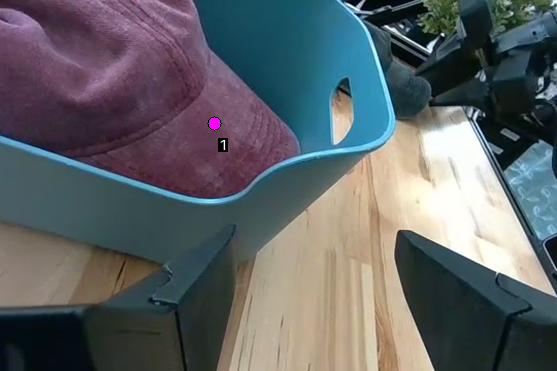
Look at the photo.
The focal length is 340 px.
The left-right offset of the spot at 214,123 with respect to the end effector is 5.4 centimeters left.
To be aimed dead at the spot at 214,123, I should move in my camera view up.
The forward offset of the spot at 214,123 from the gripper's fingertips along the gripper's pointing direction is 7.6 centimeters.
